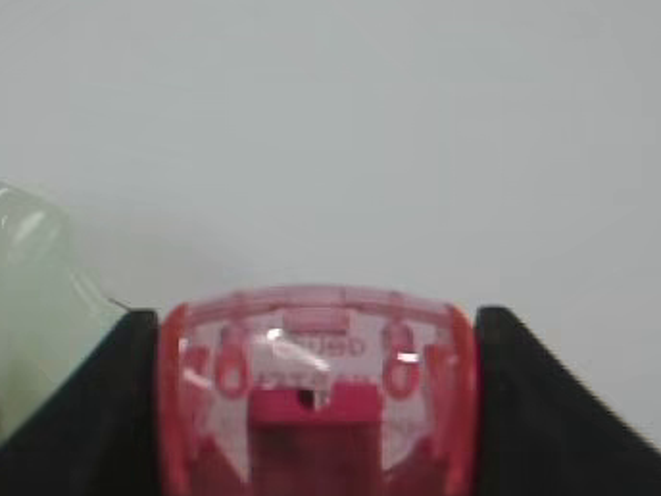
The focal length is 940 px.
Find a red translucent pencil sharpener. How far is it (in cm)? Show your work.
Position in the image: (316, 454)
Edge pixels: (158, 452), (473, 452)
Size in the image = 473 - 158 = 315 px
Real size ≈ 3.5 cm
Depth = focal length × real size / size in the image = 940 × 3.5 / 315 = 10.4 cm
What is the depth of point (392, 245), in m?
0.404
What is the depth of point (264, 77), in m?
0.526
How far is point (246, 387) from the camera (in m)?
0.103
